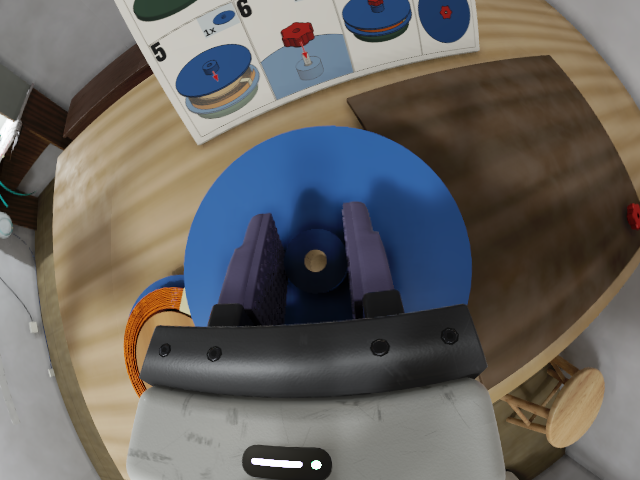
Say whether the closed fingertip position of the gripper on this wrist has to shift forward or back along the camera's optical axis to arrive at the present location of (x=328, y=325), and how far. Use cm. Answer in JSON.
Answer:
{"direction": "back", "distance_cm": 6.5}

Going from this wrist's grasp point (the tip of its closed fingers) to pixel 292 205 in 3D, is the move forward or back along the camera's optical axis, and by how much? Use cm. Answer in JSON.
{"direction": "forward", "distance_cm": 2.2}

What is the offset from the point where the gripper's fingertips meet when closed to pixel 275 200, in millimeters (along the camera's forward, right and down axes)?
(24, -23, -22)

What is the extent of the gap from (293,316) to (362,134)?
0.384ft

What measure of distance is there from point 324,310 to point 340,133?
0.353 ft

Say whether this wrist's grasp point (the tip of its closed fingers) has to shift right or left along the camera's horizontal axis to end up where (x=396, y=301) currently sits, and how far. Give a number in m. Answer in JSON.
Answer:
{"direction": "right", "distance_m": 0.026}

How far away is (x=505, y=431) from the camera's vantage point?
32.25 inches

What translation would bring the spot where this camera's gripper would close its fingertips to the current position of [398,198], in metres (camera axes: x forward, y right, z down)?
(0.016, 0.048, -0.023)

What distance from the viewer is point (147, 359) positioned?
0.06 meters

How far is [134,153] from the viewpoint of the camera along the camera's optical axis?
0.31m

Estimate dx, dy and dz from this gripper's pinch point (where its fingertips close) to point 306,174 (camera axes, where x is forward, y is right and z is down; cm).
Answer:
(2.5, -0.5, -3.8)

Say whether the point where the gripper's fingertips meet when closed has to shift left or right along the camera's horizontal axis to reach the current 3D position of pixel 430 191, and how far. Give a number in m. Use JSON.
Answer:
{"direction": "right", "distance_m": 0.068}

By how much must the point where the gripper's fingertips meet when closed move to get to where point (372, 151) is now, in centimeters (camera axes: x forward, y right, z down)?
(2.3, 3.5, -5.3)

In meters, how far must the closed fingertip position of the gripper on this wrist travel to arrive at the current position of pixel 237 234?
0.05

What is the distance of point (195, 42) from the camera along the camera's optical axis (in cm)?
20.3

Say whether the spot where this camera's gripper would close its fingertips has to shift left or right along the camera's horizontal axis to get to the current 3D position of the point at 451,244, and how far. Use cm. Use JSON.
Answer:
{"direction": "right", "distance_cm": 7.8}

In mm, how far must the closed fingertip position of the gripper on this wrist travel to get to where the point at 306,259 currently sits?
13

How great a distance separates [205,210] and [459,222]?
0.16m

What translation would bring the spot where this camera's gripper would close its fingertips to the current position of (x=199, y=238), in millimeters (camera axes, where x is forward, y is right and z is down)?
(26, -73, 0)

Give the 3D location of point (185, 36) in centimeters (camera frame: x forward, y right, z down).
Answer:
(19.5, -14.0, -21.2)
